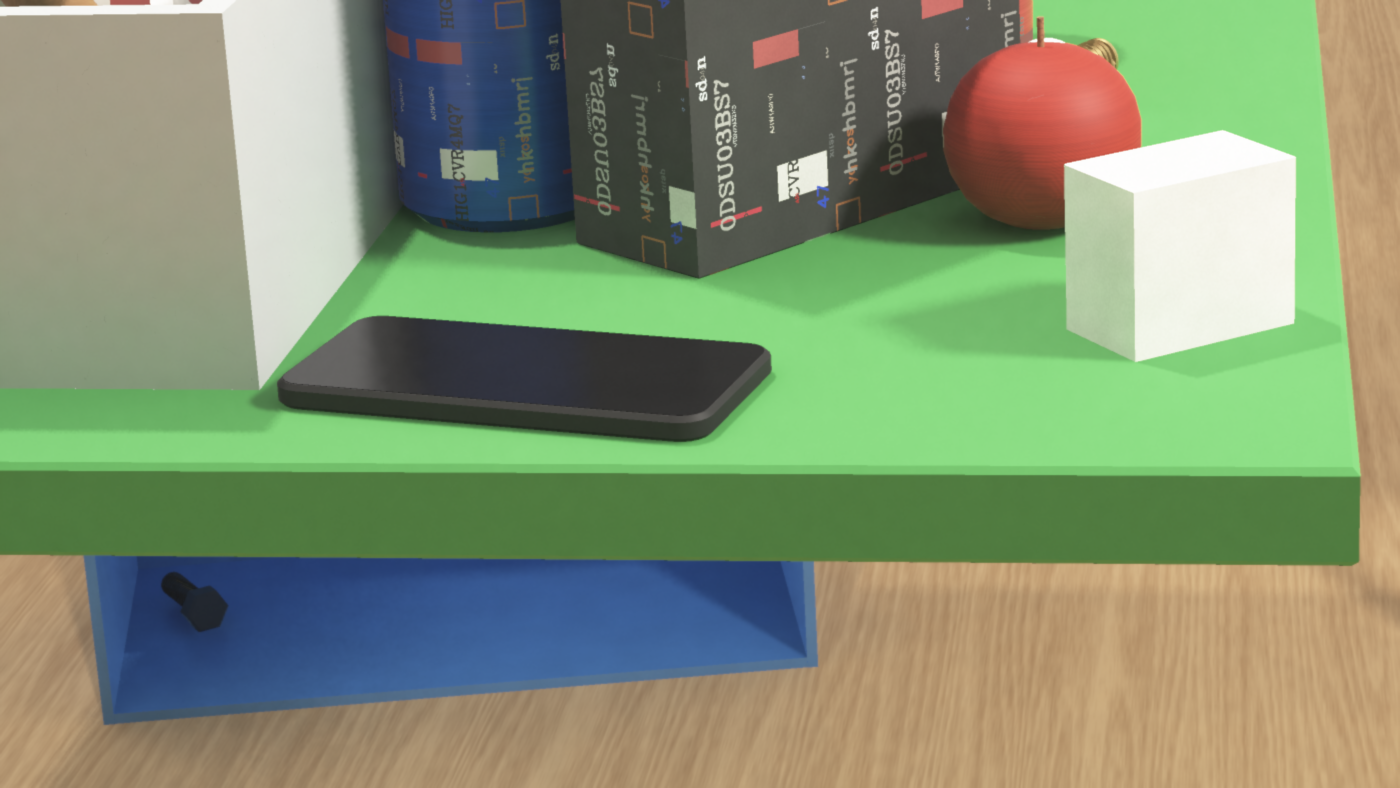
How long would a straight line from the phone at 528,377 to the block at 1180,244 be? (Unit: inches)
8

What's the z-distance of the block at 1180,244 from the camera? (Unit: inches)
42

What's the range from the camera to the spot at pixel 55,235? (Unit: inches)
43

I want to know how far the spot at pixel 685,165 is from the spot at pixel 1255,287. (Unit: inches)
8

depth from camera for the phone at 528,377
(Unit: inches)
42

Work out how far the spot at pixel 79,418 is from the camera's viewpoint. (Unit: inches)
42

